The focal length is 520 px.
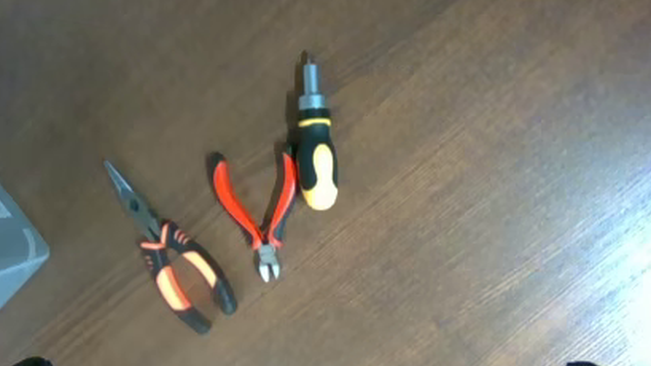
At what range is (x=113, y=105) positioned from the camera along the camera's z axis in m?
0.44

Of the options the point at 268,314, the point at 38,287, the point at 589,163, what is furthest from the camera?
the point at 38,287

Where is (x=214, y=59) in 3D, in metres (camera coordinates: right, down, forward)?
(-0.092, -0.101, 0.424)

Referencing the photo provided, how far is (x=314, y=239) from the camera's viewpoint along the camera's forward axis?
0.41 m

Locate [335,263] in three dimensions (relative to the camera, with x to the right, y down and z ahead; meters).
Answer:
(0.007, 0.064, 0.412)

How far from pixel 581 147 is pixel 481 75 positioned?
0.293ft

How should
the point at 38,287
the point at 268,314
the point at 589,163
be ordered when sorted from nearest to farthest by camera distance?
the point at 589,163 → the point at 268,314 → the point at 38,287

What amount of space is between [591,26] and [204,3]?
29.6cm

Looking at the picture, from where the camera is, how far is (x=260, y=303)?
422mm

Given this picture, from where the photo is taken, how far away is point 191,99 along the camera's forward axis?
42.8cm

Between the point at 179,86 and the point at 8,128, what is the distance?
16.8 centimetres

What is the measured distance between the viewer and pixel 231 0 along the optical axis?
0.42m

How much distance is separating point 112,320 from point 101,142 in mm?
156

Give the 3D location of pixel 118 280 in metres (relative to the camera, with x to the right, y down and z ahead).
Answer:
(-0.180, 0.085, 0.441)

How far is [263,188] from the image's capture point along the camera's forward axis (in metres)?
0.42

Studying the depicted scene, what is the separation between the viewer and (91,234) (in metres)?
0.44

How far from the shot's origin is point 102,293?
1.454 feet

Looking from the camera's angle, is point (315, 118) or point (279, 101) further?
point (279, 101)

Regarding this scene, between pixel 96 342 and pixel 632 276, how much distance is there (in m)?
0.44

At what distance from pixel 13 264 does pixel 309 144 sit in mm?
246

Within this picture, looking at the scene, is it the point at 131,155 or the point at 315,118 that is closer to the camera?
the point at 315,118

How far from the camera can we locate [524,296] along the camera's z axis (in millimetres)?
391

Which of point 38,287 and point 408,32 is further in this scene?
point 38,287
